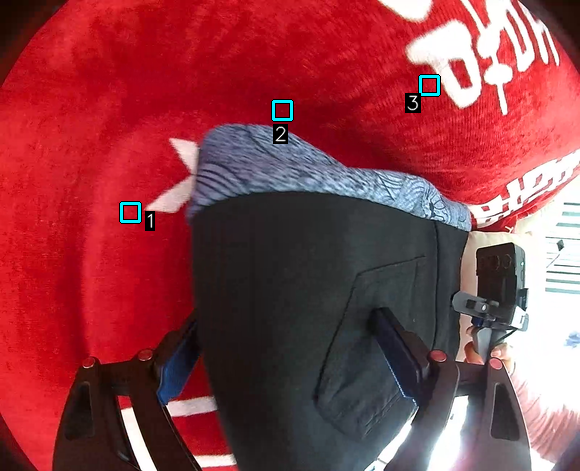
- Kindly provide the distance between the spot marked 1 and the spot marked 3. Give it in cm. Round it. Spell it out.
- Sixteen centimetres
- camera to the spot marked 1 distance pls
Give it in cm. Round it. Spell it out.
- Nine centimetres
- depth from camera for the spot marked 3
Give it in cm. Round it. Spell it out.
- Seven centimetres
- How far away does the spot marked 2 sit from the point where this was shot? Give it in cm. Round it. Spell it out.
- Eleven centimetres
